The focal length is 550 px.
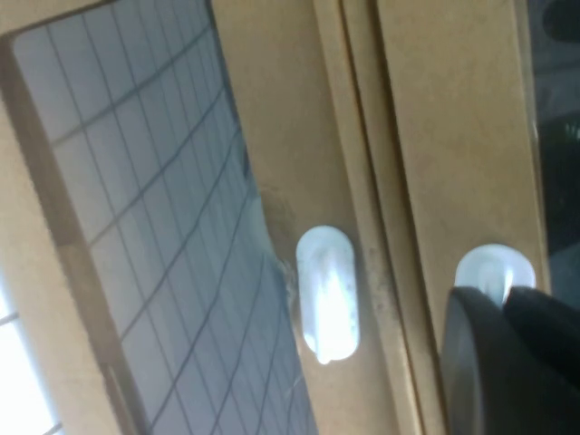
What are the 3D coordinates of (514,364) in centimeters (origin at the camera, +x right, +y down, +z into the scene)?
(3.3, 2.0, 7.8)

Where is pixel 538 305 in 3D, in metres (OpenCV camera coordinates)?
(0.047, 0.015, 0.101)

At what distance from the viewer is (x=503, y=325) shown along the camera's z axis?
0.304ft

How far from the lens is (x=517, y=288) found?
0.369 ft

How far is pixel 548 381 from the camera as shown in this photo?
72 millimetres

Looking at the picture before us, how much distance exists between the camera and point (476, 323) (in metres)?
0.094

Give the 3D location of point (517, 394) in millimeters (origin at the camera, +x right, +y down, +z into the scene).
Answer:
(29, 21, 68)

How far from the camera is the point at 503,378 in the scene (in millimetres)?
74

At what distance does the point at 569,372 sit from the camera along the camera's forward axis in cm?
8.4

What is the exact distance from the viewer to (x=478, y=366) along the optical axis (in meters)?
0.078

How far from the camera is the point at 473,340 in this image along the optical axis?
0.292 ft

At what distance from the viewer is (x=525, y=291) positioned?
111 mm
